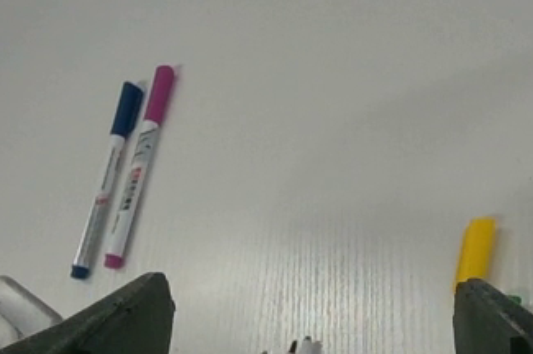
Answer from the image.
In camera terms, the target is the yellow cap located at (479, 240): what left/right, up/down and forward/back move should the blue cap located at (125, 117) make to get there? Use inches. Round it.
right: 8 inches / down: 3 inches / back: 6 inches
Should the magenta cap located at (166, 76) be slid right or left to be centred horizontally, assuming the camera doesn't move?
right
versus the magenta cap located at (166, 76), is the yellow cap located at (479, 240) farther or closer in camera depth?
closer
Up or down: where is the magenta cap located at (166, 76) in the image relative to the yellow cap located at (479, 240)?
up
